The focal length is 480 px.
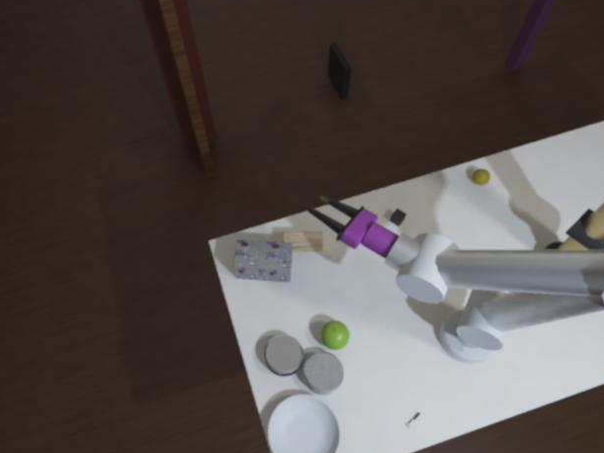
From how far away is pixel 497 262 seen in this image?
780 mm

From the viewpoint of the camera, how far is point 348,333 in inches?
41.47

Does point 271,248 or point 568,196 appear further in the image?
point 568,196

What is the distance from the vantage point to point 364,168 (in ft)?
8.214

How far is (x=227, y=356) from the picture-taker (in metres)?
2.012

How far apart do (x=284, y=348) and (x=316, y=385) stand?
0.333 ft

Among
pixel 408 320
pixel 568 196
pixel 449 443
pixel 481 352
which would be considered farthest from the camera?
pixel 449 443

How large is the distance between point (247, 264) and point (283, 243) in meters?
0.097

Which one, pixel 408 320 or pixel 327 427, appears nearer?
pixel 327 427

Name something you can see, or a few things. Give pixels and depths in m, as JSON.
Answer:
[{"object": "ball", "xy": [480, 176], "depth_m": 1.271}, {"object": "bowl", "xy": [303, 431], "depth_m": 0.991}, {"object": "can", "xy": [284, 355], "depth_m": 1.037}, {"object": "block", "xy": [304, 240], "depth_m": 1.170}]

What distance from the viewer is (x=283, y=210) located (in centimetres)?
237.5

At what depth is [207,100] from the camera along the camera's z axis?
2.328 meters

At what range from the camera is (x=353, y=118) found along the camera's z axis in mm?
2674

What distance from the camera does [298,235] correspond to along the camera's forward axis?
3.860 feet

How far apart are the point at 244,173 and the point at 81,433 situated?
4.565ft

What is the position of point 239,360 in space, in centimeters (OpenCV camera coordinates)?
(-26.2, 56.0, 200.5)

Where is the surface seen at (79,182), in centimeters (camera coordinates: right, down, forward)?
(-117.0, -23.2, 245.1)

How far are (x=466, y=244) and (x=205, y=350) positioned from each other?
1239 millimetres
